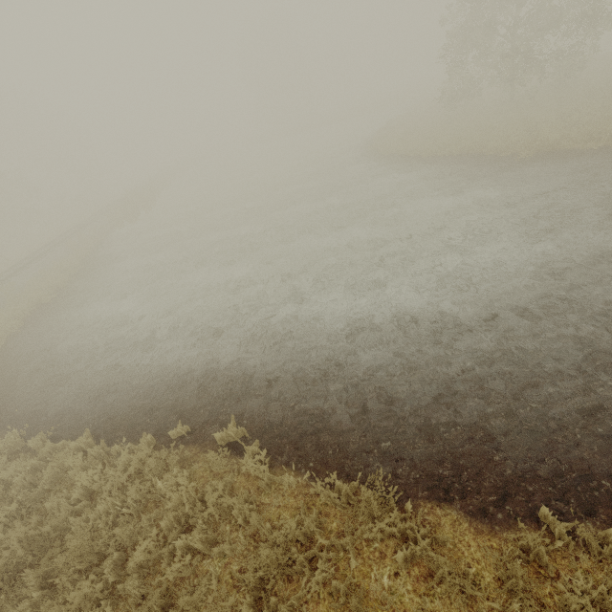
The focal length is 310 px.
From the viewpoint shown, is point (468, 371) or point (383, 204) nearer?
point (468, 371)

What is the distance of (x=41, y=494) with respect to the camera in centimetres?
610

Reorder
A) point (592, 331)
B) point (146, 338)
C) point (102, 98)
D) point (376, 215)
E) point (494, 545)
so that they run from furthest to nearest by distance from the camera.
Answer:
point (102, 98)
point (376, 215)
point (146, 338)
point (592, 331)
point (494, 545)

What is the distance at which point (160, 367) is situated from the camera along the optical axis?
28.3 feet

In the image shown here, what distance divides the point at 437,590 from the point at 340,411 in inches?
109

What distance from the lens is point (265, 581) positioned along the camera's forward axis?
156 inches

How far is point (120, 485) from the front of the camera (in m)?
5.54

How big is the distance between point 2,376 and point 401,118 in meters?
34.0

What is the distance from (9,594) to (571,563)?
7.50 meters

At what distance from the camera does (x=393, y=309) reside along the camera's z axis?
7949mm

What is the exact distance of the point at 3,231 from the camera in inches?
1206

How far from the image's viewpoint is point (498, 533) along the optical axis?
3.79 m

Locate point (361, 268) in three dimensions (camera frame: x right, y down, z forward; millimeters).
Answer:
(1851, -1250, 10125)

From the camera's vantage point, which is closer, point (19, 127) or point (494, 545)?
point (494, 545)

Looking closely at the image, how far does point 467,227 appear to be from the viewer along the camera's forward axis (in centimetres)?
1036

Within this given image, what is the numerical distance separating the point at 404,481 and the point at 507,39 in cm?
2613

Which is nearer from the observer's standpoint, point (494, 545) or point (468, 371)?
point (494, 545)

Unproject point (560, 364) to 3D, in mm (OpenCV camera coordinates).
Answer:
(4509, 1041, 5414)

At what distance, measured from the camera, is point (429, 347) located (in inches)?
258

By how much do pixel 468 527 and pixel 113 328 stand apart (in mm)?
12133

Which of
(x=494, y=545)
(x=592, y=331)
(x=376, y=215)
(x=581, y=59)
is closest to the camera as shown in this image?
(x=494, y=545)
